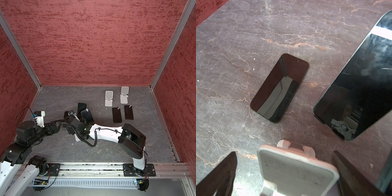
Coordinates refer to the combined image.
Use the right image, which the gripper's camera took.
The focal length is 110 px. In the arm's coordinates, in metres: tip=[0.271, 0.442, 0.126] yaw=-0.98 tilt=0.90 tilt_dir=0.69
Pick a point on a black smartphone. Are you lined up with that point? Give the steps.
Black smartphone: pixel (279, 88)
Where the gripper would land if it went straight down: (281, 157)
Error right in the image ~ -0.015 m
Error up in the image ~ 0.117 m
Image right, in the arm's axes = (cos(yaw), sin(yaw)) = (cos(-0.98), sin(-0.98)) = (0.557, -0.830)
Image up, in the arm's axes = (-sin(yaw), cos(yaw)) = (0.830, 0.557)
Move = error right * image right + error up * image up = -0.015 * (0.557, -0.830) + 0.117 * (0.830, 0.557) = (0.089, 0.078) m
New position = tip + move = (0.271, 0.442) + (0.089, 0.078) = (0.360, 0.520) m
Length of the move = sqrt(0.089**2 + 0.078**2) = 0.118 m
Lined up (within 0.02 m)? 0.118 >= 0.02, so no
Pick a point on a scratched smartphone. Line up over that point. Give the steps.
Scratched smartphone: pixel (378, 81)
Where the gripper would land if it went straight down: (281, 157)
Error right in the image ~ 0.113 m
Error up in the image ~ 0.073 m
Image right, in the arm's axes = (cos(yaw), sin(yaw)) = (cos(-0.98), sin(-0.98)) = (0.557, -0.830)
Image up, in the arm's axes = (-sin(yaw), cos(yaw)) = (0.830, 0.557)
Move = error right * image right + error up * image up = 0.113 * (0.557, -0.830) + 0.073 * (0.830, 0.557) = (0.124, -0.053) m
New position = tip + move = (0.271, 0.442) + (0.124, -0.053) = (0.395, 0.389) m
Length of the move = sqrt(0.124**2 + (-0.053)**2) = 0.135 m
Already lined up (within 0.02 m)? 0.135 >= 0.02, so no
